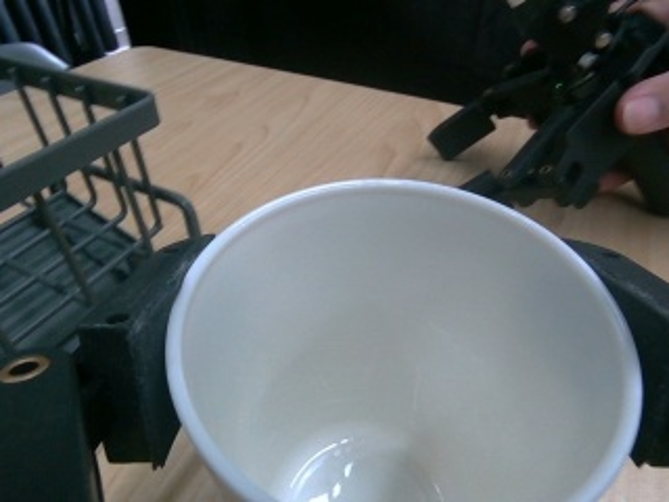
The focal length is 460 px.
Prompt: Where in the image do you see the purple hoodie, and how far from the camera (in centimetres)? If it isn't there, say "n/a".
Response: n/a

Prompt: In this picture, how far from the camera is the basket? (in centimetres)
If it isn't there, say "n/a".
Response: 11.7

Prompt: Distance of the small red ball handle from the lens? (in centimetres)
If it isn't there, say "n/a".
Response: n/a

